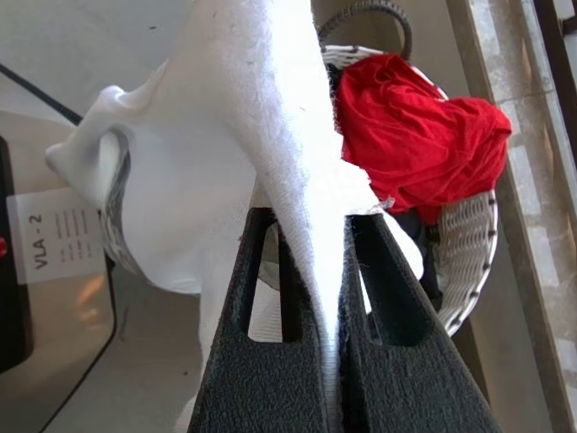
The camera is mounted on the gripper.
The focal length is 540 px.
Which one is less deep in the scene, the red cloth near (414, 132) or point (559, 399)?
The red cloth near (414, 132) is closer to the camera.

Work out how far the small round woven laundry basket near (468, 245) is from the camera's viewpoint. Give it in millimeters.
The depth is 707 mm.

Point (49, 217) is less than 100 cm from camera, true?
yes

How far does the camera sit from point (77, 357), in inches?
I'd say 24.2 in.

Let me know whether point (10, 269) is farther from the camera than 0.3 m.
yes

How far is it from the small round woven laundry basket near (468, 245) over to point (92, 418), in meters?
Roughly 0.625 m.

